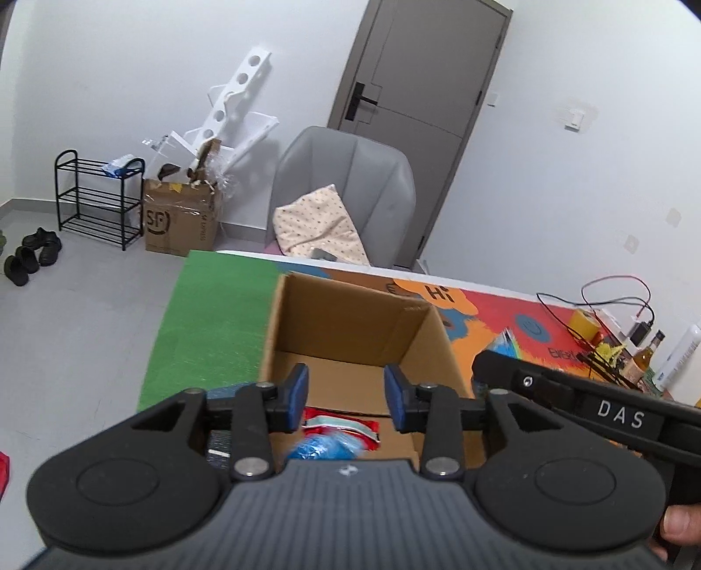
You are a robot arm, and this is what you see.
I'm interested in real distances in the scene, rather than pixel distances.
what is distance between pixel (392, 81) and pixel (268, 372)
195.3 centimeters

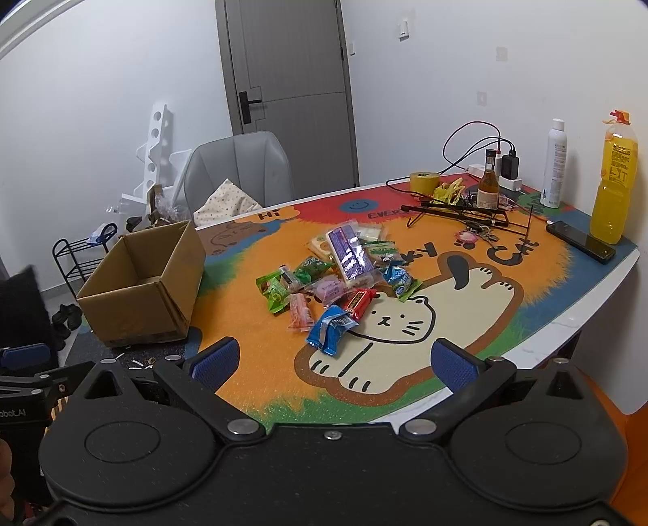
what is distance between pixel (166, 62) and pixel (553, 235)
232.4 centimeters

